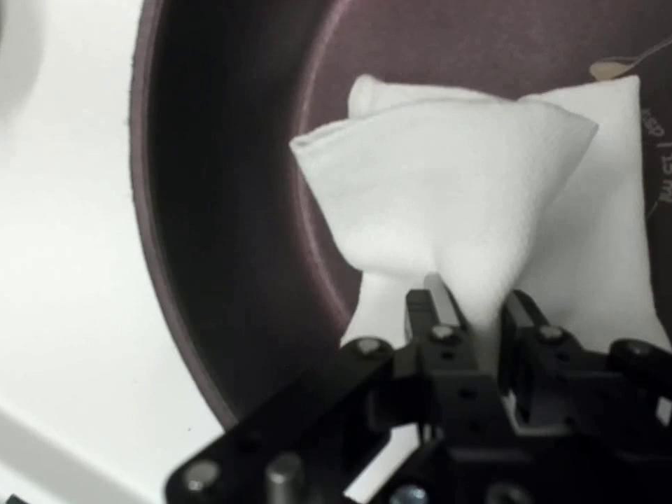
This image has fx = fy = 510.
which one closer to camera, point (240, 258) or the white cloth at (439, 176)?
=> the white cloth at (439, 176)
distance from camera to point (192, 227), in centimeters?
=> approx. 18.3 cm
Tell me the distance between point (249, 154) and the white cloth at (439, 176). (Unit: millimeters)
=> approx. 82 mm
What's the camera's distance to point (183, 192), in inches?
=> approx. 7.1 in
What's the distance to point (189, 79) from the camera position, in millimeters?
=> approx. 174 mm
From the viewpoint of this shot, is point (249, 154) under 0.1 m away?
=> no
